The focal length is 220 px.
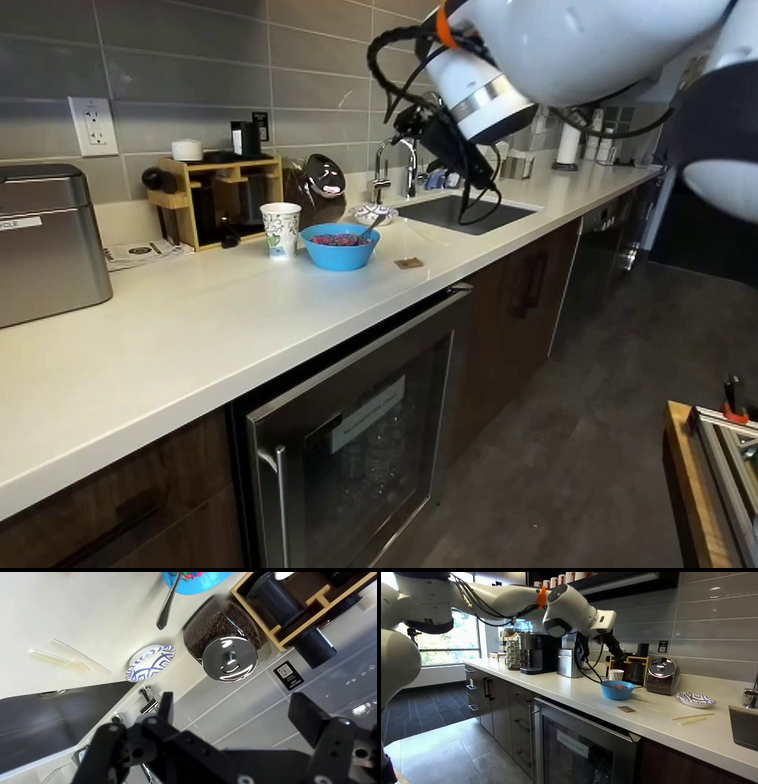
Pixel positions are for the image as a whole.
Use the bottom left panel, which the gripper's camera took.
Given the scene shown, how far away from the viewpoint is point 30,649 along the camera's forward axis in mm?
324

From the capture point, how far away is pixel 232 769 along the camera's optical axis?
7.3 cm

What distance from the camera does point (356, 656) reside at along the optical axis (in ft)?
1.82

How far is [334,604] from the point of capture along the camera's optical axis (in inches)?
17.49

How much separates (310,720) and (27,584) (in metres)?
0.31

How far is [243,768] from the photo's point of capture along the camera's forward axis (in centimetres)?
7.4

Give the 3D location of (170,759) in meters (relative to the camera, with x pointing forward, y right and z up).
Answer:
(0.095, -0.009, -0.035)

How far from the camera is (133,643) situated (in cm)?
48.1

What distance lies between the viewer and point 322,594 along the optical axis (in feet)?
1.50

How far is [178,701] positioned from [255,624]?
0.43 metres

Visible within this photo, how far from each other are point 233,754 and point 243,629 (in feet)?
1.43

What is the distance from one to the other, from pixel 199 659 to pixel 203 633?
6.6 centimetres

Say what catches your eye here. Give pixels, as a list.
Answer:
- silver spoon (165,614)

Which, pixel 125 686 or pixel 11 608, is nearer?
pixel 11 608

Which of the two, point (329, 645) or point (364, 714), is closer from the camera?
point (329, 645)

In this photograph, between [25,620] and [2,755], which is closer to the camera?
[25,620]

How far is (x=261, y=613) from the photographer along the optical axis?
596 millimetres

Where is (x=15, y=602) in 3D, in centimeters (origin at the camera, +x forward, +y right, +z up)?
(25.0, -20.2, 8.9)
